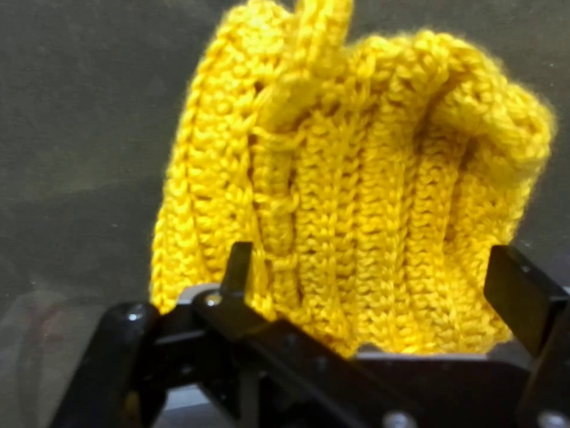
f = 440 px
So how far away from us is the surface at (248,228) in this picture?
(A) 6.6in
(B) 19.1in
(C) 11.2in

(A)

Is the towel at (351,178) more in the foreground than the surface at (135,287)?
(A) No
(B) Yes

(B)

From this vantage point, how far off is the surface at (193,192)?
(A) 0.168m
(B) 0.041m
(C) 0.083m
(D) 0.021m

(A)

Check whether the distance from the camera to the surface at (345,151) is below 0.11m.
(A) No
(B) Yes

(A)

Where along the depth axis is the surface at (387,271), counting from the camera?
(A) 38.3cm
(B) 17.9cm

(B)

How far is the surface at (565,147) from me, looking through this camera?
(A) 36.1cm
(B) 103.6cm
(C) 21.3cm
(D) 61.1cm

(C)

